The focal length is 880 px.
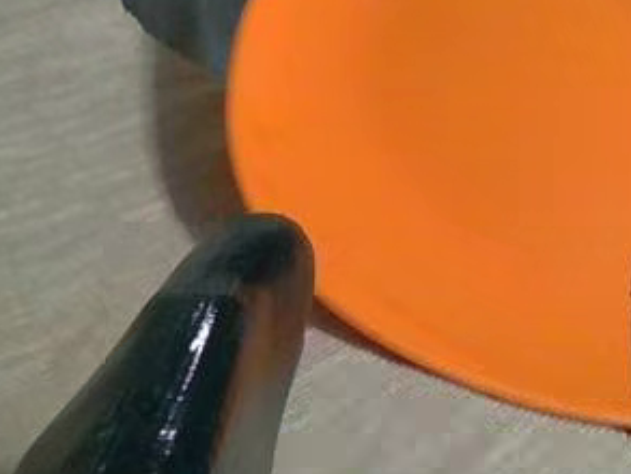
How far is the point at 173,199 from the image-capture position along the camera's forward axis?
0.761 ft

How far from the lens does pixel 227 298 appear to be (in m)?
0.077

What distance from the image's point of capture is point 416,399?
19.8 centimetres

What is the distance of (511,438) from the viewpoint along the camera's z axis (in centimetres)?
19.5

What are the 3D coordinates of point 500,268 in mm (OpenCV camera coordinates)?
(47, 8, 220)

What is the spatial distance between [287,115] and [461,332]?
0.081 metres

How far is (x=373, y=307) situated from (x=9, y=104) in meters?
0.120

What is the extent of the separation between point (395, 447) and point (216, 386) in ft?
0.411

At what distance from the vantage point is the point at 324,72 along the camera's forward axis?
25.4 centimetres

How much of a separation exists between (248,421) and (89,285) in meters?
0.136

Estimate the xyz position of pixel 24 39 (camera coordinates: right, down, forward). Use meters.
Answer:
(-0.090, -0.061, 0.277)

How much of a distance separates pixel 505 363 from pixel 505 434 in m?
0.019

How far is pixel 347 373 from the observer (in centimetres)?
19.9

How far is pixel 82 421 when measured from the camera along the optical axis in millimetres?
67

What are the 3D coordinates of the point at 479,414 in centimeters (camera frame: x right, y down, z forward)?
(3.7, 4.1, 19.8)

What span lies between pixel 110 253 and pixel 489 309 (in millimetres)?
93

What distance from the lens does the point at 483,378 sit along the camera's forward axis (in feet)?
0.670

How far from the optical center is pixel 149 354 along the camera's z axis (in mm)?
71
